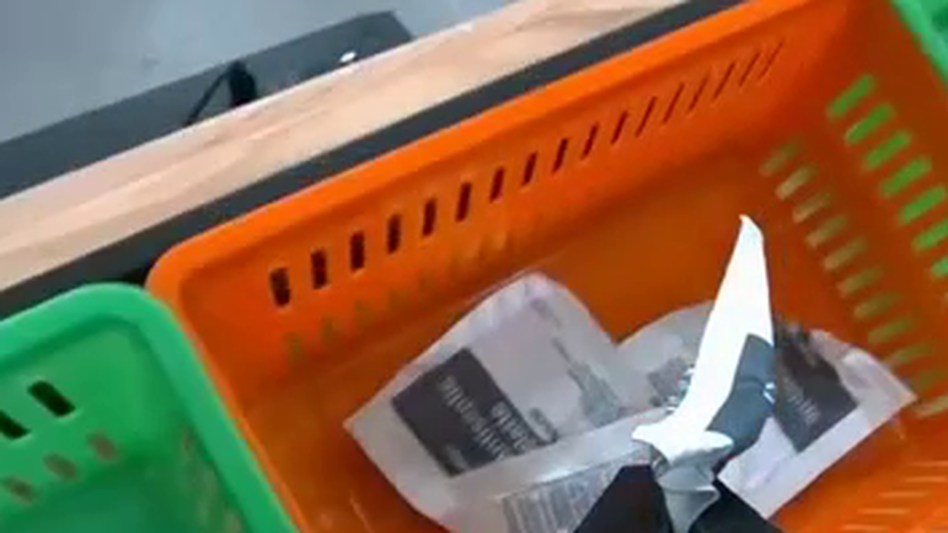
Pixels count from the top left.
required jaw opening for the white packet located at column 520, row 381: 0.029m
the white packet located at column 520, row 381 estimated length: 0.055m
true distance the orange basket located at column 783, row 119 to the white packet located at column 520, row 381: 0.089m
